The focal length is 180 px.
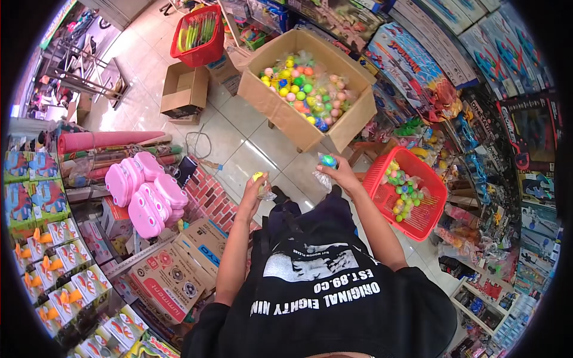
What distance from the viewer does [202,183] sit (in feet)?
4.710

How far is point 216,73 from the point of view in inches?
39.30

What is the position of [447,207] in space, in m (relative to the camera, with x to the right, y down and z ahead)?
(1.390, 0.245, 1.130)

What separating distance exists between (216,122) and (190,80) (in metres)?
0.535

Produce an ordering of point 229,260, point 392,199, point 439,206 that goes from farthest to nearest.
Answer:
point 392,199 → point 439,206 → point 229,260

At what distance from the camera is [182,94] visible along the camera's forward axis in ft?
3.575

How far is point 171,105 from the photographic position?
3.550 ft

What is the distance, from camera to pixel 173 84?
1199 mm

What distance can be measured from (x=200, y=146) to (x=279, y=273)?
146.0 centimetres

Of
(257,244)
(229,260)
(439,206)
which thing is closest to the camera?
(229,260)

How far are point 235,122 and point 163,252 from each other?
1180 mm

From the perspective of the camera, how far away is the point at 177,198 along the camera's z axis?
88.4cm

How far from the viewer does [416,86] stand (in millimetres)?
497

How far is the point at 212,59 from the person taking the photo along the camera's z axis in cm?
85.1

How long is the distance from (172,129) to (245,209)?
1440 millimetres

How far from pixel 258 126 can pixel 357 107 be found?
1.051 metres

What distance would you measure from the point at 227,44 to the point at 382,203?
73.15 inches

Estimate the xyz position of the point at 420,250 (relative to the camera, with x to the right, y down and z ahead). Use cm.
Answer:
(145.7, 78.0, 151.0)

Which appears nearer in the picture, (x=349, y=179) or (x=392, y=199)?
(x=349, y=179)

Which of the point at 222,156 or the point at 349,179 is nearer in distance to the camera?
the point at 349,179

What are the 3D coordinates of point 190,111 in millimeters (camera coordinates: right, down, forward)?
(-761, -539, 1228)

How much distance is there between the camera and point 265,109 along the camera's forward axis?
0.664 meters

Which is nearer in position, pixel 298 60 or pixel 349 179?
pixel 349 179
